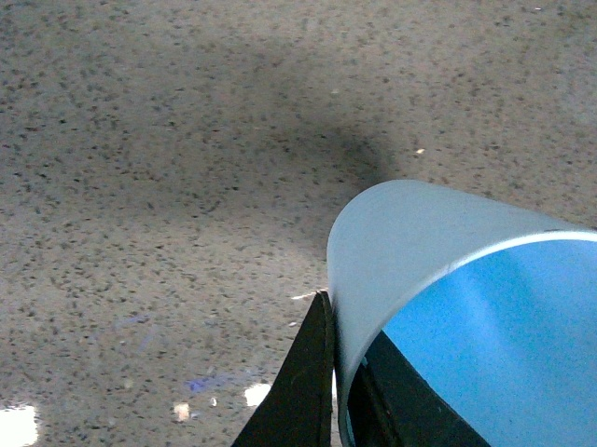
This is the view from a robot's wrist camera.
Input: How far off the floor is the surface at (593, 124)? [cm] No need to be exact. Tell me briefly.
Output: Its height is 0 centimetres.
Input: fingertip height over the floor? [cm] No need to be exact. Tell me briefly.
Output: The tips are 7 centimetres up.
